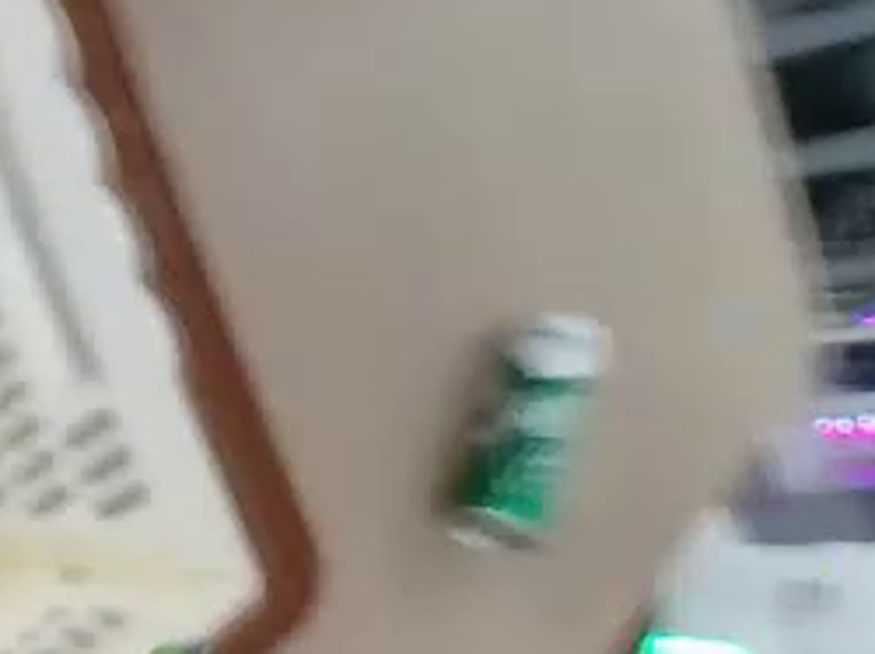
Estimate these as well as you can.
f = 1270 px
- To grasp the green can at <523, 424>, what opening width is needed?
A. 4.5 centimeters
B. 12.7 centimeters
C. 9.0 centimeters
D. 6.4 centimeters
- D
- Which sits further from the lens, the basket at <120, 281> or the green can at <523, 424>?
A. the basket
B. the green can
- B
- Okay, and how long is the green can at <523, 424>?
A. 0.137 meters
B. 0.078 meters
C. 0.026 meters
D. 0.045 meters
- A
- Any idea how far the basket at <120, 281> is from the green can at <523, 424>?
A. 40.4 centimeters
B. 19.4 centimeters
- A
